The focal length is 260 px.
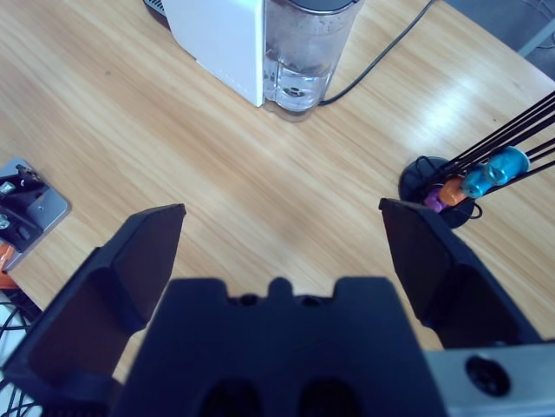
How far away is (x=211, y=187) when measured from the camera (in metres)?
0.350

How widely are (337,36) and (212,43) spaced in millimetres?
167

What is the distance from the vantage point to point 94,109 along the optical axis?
362 mm

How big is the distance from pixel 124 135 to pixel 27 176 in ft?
0.398

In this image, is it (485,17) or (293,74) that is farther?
(485,17)

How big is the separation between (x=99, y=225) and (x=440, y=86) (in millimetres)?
550

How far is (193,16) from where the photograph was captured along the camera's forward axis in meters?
0.314

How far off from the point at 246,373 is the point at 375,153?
390mm

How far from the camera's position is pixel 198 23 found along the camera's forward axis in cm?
32.0

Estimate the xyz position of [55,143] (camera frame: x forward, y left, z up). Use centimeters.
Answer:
(34.5, 31.3, 10.4)

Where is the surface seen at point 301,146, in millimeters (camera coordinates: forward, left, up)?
(377, -25, 108)

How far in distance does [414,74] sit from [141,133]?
0.437 meters

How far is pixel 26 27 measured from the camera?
0.386m

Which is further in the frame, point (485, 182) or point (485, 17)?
point (485, 17)

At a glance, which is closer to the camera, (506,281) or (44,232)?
(44,232)

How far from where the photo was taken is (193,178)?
1.152ft

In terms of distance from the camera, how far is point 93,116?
359 millimetres

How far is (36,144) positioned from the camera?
343 millimetres

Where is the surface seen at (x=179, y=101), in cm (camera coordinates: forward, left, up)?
(37.7, 15.4, 17.4)

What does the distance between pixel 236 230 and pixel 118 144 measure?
20.3cm

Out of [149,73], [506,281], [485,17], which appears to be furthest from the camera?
[485,17]

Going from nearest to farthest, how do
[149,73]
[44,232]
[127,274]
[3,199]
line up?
[127,274]
[3,199]
[44,232]
[149,73]

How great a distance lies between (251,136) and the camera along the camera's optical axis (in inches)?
14.69
